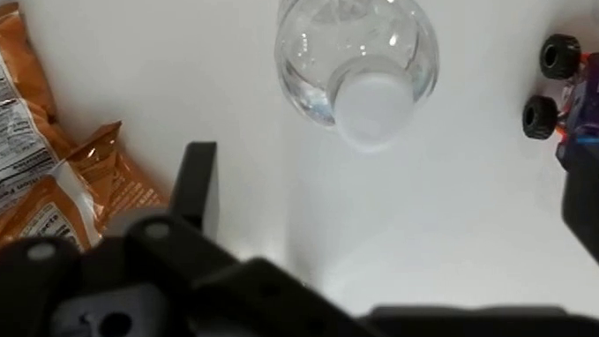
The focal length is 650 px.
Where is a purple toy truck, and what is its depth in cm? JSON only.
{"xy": [598, 74], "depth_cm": 36.2}
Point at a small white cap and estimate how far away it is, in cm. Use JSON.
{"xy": [375, 101], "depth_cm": 20.5}
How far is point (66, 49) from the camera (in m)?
0.40
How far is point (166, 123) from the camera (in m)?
0.41
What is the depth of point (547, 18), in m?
0.39
